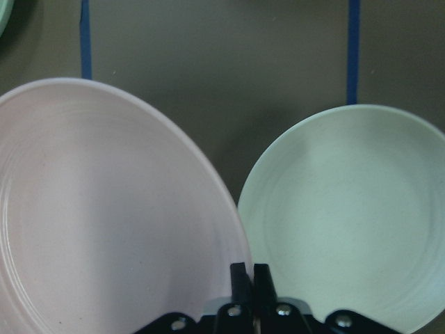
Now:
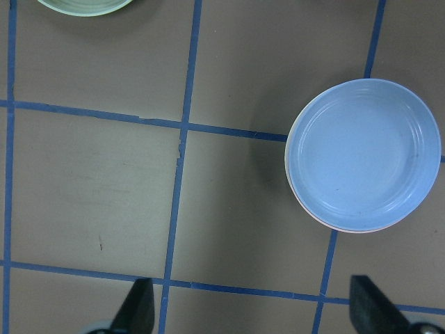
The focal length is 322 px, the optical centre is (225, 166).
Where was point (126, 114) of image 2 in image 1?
out of view
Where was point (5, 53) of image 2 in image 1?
out of view
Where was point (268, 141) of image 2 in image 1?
hidden
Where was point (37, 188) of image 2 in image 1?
out of view
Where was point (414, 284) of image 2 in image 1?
out of view
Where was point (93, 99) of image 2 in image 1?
out of view
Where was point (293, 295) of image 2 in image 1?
out of view
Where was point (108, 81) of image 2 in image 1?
out of view
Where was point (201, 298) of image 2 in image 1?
out of view
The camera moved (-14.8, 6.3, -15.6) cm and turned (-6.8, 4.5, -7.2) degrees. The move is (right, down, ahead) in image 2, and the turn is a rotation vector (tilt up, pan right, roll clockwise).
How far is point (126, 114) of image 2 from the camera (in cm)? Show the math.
Same point in image 1: out of view, so can't triangulate
Estimated depth ≈ 45.3 cm
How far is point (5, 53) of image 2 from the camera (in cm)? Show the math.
Same point in image 1: out of view, so can't triangulate
Estimated depth ≈ 43.6 cm
